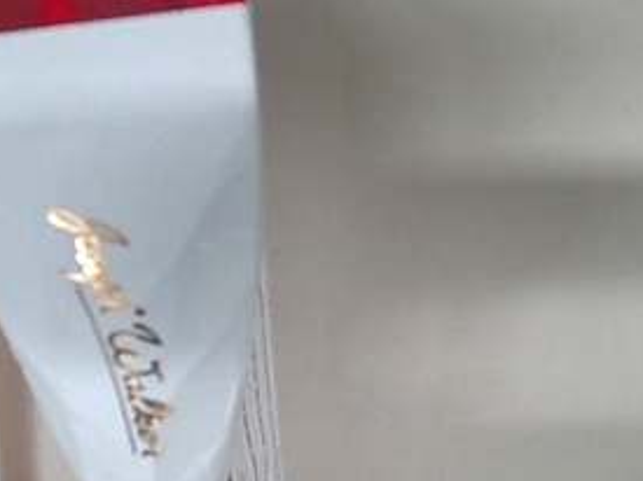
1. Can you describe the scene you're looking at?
A pale package with a red top edge and underlined gold handwriting-style lettering fills the left part of the view. The rest is a blurry, plain grey background with soft darker bands.
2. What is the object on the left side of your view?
It is a pale package with a red area at the top and shiny gold script on it.
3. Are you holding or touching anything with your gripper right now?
I can't see my gripper clearly in this view, so I can't tell whether it is holding or touching anything.
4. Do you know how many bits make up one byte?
Eight bits.
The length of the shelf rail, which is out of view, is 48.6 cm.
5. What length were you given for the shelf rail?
48.6 cm
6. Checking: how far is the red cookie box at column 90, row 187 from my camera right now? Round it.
11 cm
